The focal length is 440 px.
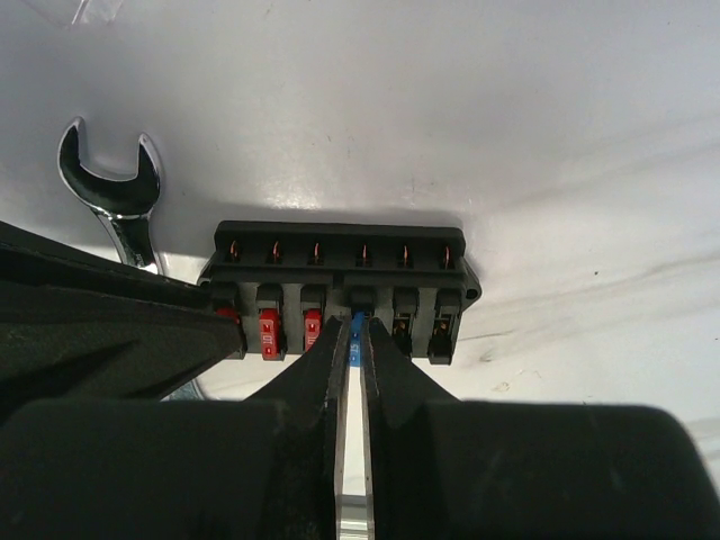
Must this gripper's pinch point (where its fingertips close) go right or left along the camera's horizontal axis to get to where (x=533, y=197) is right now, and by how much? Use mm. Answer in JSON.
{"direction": "right", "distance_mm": 69}

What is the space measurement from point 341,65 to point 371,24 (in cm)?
1.5

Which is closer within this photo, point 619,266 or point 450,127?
point 450,127

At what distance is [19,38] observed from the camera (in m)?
0.134

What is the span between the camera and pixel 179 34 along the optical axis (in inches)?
5.24

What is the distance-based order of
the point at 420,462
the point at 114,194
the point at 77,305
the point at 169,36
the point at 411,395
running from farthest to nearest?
the point at 114,194 → the point at 169,36 → the point at 77,305 → the point at 411,395 → the point at 420,462

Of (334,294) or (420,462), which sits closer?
(420,462)

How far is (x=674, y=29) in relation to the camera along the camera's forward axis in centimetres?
13.3

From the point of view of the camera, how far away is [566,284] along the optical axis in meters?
0.187

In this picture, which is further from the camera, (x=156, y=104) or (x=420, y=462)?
(x=156, y=104)

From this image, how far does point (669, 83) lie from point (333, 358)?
13.9 centimetres

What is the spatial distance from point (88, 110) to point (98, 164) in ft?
0.060

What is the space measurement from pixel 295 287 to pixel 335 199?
0.120 ft

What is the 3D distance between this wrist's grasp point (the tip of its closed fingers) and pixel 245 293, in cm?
3.8

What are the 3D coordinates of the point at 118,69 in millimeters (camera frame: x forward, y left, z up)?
(139, 78, 65)

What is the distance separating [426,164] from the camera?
0.157 m

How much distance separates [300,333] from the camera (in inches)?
6.51

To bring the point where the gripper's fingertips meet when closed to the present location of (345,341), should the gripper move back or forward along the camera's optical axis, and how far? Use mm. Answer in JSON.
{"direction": "back", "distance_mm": 31}

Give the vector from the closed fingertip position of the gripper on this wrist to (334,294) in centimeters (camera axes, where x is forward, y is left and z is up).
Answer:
(0.7, 0.4, 1.1)

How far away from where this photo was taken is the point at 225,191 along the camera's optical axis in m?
0.163

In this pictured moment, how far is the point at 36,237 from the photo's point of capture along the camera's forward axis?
12.2cm

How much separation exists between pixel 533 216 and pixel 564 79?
4.9 cm

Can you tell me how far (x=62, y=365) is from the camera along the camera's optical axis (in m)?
0.110

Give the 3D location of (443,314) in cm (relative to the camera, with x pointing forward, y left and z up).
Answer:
(16.0, -2.9, -1.5)

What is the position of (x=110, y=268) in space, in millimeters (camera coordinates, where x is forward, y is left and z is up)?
(131, 75, 1)

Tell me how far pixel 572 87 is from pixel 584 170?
0.101 feet

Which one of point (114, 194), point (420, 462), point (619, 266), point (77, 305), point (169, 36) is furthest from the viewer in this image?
point (619, 266)
